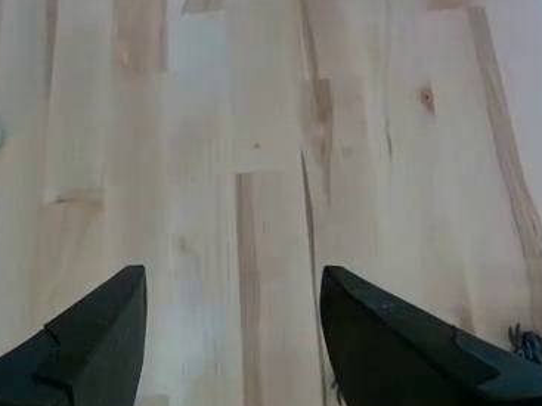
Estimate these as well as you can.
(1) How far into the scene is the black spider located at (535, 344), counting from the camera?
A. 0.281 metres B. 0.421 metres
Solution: A
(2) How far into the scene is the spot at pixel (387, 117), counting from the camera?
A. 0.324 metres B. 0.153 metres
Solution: A
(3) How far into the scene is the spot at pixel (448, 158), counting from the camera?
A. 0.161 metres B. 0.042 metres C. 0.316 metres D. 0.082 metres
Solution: C
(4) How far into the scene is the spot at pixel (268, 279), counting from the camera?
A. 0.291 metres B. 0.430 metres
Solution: A
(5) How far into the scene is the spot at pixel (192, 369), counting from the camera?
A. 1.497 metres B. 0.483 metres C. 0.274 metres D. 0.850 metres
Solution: C
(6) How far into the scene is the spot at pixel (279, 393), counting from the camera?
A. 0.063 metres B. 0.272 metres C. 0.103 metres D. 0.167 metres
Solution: B
